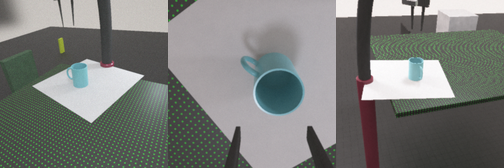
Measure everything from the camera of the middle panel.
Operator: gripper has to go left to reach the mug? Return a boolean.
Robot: False
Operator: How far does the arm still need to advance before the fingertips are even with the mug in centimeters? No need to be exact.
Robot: 28
